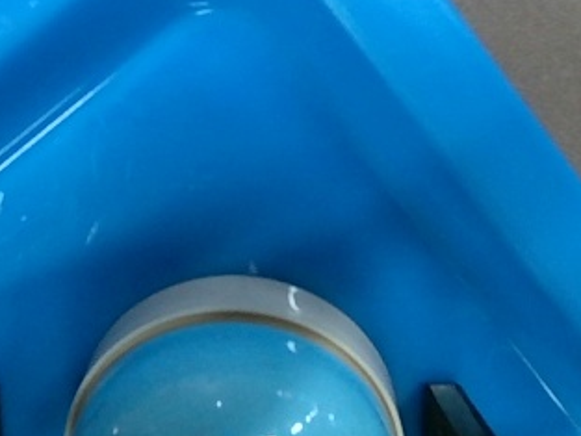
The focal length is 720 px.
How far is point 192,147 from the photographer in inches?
5.23

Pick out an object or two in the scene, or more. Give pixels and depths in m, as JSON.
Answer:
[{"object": "bell", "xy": [236, 427], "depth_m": 0.115}]

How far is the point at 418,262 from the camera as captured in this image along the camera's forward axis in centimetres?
14.0

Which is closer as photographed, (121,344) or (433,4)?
(433,4)

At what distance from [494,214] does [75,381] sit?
0.090m

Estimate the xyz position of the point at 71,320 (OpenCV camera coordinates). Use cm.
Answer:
(-4.3, 2.0, 14.4)

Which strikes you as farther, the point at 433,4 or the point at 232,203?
the point at 232,203

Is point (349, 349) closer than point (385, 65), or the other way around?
point (385, 65)

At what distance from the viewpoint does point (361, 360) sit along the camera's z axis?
0.134 m

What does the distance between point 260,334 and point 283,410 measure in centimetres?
1.4

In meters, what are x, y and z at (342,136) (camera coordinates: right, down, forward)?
(0.009, -0.015, 0.132)

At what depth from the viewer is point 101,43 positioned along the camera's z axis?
115mm

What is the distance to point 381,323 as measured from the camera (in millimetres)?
144

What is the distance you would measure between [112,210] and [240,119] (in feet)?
0.100

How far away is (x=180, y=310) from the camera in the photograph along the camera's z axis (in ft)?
0.430

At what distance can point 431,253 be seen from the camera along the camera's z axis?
5.46 inches

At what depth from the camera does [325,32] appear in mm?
106

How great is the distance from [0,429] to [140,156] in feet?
0.216
